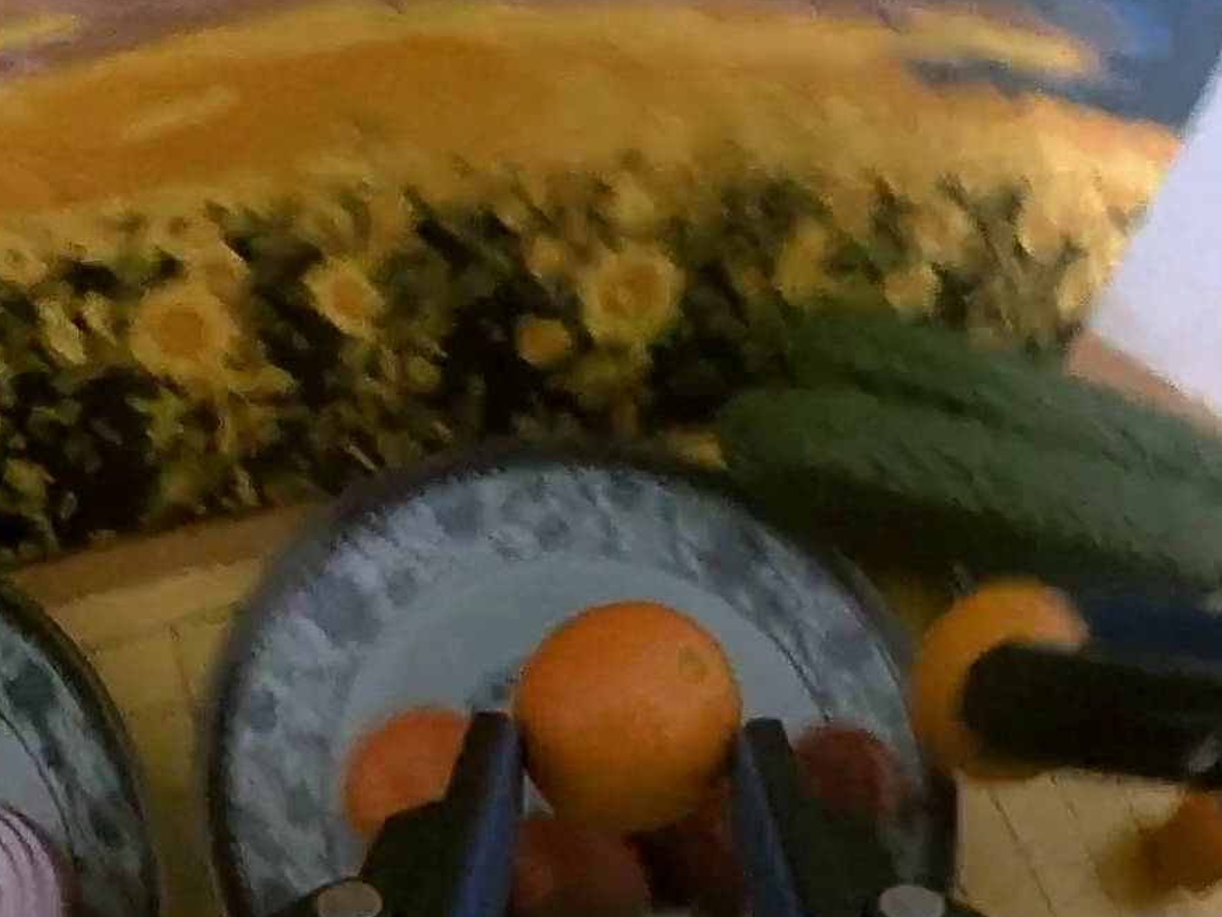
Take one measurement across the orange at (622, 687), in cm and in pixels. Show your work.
True size ≈ 3.3 cm
Endpoints: (602, 606), (659, 828)
Apparent size = √((659 - 602)² + (828 - 606)²) = 229 px
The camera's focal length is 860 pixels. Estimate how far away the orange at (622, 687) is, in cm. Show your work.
Depth = focal length × true size / apparent size = 860 × 3.3 / 229 = 12.4 cm
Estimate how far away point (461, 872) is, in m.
0.084
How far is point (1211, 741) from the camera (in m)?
0.094
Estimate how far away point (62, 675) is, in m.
0.165
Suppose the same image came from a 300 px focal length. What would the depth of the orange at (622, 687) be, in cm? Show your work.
Depth = focal length × true size / apparent size = 300 × 3.3 / 229 = 4.3 cm
